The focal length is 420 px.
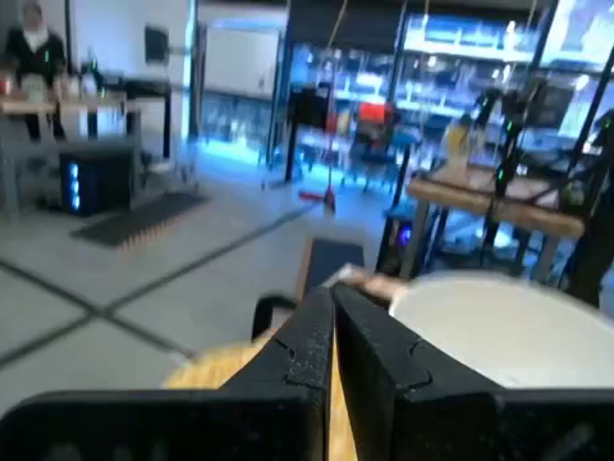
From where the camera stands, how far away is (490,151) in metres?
2.562

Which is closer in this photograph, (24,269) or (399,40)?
(24,269)

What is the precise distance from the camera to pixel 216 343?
194.7cm

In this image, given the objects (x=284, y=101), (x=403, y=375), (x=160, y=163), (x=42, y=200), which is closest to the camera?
(x=403, y=375)

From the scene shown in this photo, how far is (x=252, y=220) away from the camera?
3.649 m

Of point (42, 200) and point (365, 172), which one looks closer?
point (42, 200)

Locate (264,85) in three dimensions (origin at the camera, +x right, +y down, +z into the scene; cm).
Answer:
(-52.7, -176.4, 503.1)

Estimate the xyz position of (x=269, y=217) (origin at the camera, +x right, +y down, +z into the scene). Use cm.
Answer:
(-35.0, -12.2, 379.4)

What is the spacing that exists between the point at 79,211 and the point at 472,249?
3.026 m

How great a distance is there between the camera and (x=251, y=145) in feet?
17.080

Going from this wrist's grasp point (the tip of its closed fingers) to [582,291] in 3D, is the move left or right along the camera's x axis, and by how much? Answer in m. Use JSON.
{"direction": "right", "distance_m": 0.405}

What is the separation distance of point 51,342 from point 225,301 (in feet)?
2.861

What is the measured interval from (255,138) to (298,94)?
2.897 ft

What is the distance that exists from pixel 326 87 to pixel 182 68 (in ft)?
5.690

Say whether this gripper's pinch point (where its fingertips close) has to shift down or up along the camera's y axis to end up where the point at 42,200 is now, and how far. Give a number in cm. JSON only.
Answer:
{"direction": "up", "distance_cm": 26.0}

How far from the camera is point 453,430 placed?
4.5cm

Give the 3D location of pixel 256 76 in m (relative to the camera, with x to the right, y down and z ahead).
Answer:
(-0.622, -1.876, 5.035)

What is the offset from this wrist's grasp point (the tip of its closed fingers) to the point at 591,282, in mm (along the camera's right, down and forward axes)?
(412, 56, 507)

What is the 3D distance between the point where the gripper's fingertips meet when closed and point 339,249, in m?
3.241

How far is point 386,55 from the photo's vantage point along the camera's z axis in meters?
4.657

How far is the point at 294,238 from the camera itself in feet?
11.194

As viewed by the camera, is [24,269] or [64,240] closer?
[24,269]

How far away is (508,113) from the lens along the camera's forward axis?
7.493ft

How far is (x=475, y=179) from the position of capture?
2.250 m

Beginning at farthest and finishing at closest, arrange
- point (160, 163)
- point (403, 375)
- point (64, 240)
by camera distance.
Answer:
point (160, 163) → point (64, 240) → point (403, 375)

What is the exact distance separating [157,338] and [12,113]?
6.880ft

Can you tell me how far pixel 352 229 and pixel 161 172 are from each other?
1.971 metres
